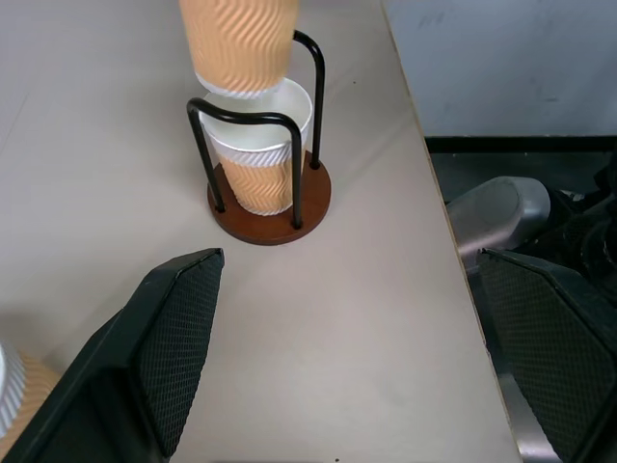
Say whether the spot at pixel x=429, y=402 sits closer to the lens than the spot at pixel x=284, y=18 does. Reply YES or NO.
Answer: NO.
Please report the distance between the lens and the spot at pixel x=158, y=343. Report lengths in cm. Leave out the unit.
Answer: 6.6
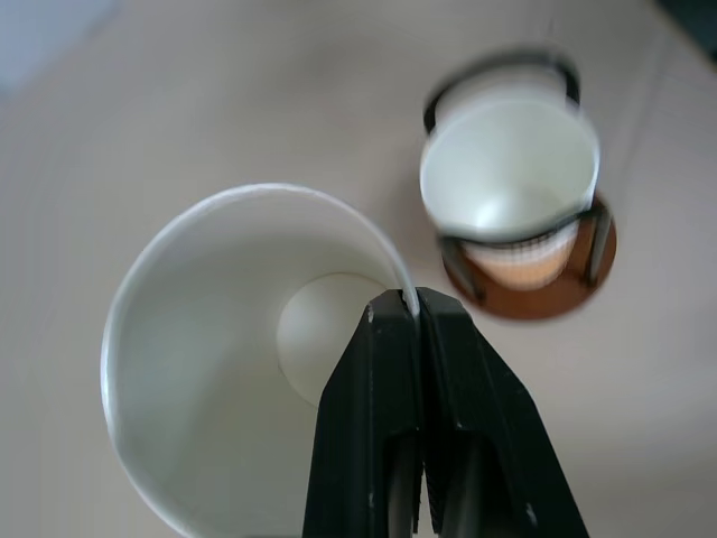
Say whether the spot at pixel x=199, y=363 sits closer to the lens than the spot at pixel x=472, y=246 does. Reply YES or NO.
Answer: YES.
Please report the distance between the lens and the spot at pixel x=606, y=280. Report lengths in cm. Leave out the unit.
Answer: 25.3
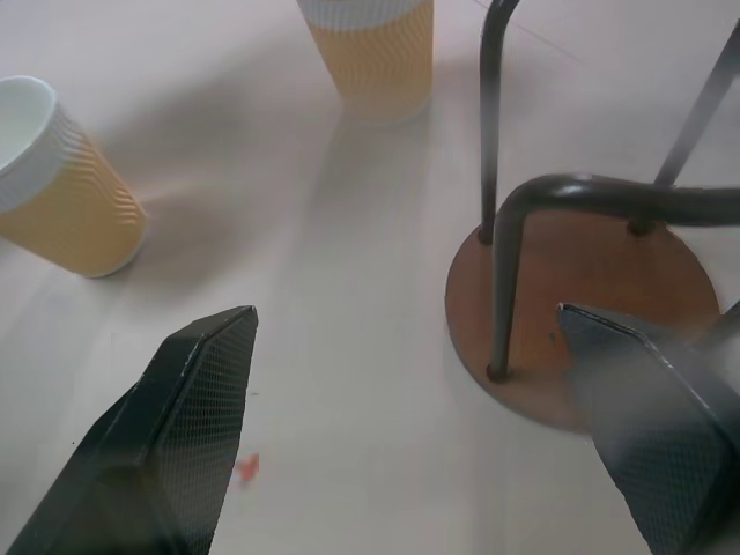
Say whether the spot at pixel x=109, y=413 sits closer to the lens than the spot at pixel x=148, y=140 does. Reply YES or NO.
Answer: YES.
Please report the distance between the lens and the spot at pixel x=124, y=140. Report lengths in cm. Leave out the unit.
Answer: 31.8
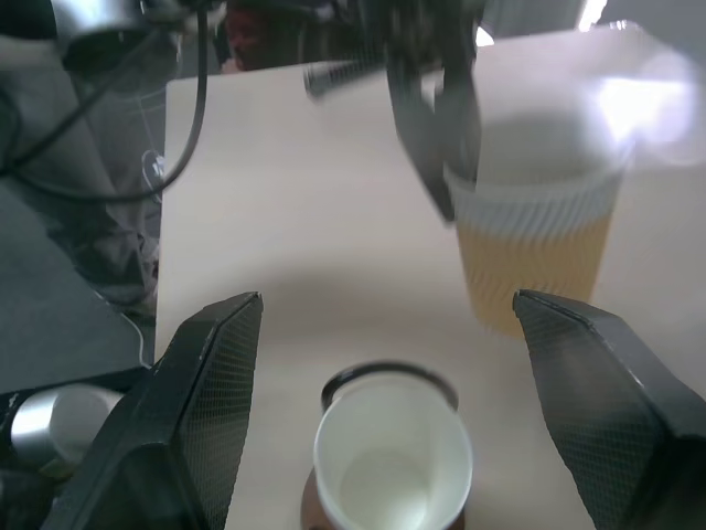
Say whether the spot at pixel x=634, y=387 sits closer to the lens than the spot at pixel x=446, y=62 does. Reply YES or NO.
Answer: YES.
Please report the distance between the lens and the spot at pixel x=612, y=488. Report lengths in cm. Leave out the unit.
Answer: 6.6
